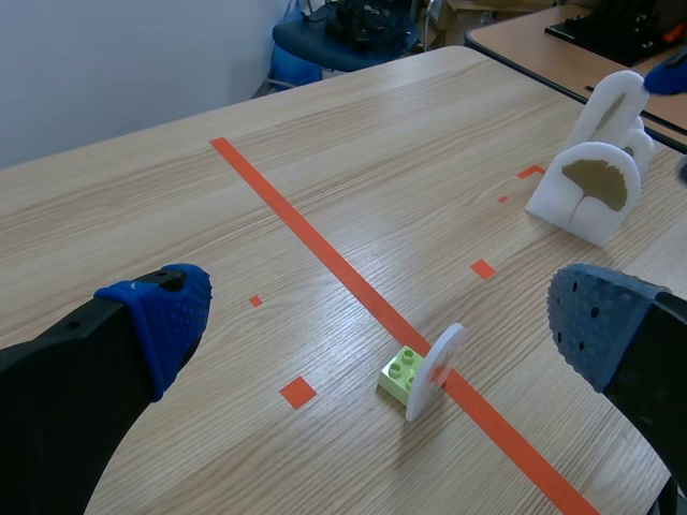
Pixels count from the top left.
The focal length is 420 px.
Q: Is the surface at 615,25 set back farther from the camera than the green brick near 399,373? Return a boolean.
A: True
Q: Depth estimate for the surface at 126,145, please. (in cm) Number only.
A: 48.4
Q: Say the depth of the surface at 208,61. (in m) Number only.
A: 1.386
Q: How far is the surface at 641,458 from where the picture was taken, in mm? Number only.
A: 304
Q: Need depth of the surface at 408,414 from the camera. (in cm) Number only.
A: 29.1
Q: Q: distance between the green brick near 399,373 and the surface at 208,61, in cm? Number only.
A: 140.7
